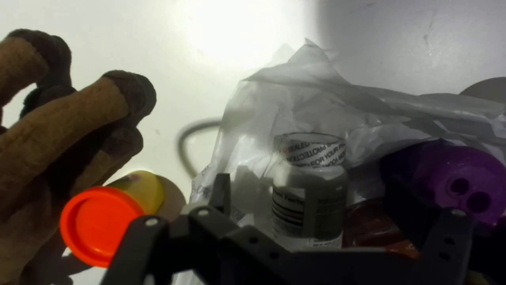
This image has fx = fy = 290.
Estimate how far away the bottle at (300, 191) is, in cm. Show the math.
Actual size ~ 4.4 cm
Opposite edges: (272, 190), (346, 193)
Apparent size = sqrt((346 - 272)**2 + (193 - 190)**2) = 74 px
Distance = focal length * actual size / apparent size = 290 * 4.4 / 74 = 17.2 cm
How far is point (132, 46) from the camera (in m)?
0.199
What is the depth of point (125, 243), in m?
0.096
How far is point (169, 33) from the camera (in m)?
0.195
